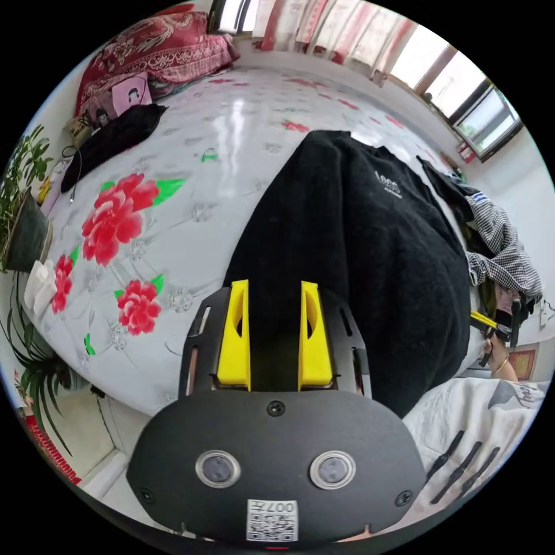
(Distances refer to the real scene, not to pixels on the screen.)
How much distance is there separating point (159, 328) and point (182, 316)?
0.04 meters

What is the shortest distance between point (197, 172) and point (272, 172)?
14.1 centimetres

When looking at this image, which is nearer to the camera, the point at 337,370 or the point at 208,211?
the point at 337,370

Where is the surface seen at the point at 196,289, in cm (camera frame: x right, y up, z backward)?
(-10.9, -1.0, -19.6)

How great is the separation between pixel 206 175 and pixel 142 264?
0.19 meters

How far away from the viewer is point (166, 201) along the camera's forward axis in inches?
8.40

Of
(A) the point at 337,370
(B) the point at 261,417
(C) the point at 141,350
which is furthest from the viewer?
(C) the point at 141,350

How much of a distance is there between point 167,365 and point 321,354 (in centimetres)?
19.9

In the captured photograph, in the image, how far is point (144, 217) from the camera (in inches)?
7.86

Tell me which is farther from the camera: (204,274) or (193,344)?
(204,274)

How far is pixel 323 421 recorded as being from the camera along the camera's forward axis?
42 millimetres

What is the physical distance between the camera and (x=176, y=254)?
20.0cm

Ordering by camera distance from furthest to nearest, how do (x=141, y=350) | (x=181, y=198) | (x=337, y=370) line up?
1. (x=181, y=198)
2. (x=141, y=350)
3. (x=337, y=370)

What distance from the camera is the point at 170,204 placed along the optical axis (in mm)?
214

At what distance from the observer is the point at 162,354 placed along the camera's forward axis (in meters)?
0.16

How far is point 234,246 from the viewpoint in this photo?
0.22 m

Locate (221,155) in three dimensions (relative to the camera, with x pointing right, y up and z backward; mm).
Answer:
(-120, 256, -258)

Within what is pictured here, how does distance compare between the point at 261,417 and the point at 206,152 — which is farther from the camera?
the point at 206,152

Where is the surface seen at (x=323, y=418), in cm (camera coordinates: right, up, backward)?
(1.5, -4.6, -4.2)

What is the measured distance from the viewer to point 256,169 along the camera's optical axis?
10.34 inches

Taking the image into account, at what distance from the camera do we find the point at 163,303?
0.596 ft

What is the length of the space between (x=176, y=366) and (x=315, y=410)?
19.7 cm
